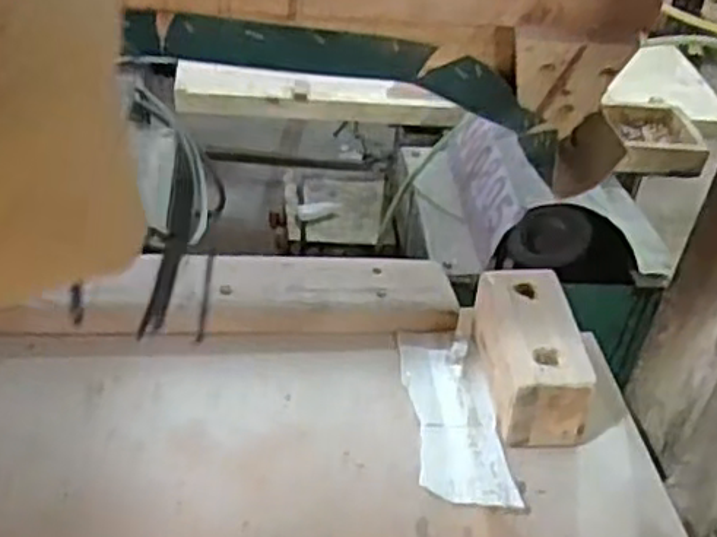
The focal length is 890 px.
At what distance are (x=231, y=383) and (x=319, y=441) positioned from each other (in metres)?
0.096

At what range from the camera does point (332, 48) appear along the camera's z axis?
1.652 feet

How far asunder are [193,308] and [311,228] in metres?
0.592

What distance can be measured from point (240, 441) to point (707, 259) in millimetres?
385

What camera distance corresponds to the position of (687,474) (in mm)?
719

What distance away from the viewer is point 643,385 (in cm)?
79.4

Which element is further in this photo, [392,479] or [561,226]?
[561,226]

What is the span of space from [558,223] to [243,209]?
4.717 ft

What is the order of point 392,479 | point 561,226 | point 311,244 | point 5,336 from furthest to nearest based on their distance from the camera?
point 311,244
point 561,226
point 5,336
point 392,479

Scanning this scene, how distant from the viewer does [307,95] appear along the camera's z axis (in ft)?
4.811

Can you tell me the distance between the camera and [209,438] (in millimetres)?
712

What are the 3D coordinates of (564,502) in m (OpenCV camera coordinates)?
(0.159, 0.181, 0.701)

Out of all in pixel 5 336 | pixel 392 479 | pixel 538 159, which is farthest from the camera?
pixel 5 336

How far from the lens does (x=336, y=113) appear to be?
1.489 m

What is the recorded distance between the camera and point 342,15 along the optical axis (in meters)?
0.461

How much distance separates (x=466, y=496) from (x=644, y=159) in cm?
83.8

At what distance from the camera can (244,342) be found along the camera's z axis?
79.5 cm

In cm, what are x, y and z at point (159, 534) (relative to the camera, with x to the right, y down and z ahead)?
(-14.4, 19.3, 64.1)

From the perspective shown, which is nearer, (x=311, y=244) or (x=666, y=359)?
(x=666, y=359)

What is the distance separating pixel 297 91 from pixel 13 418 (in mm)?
879

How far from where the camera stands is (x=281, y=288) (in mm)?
824

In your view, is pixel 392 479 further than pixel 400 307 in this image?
No

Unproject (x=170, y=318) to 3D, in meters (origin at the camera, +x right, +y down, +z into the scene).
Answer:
(-0.169, 0.045, 0.795)
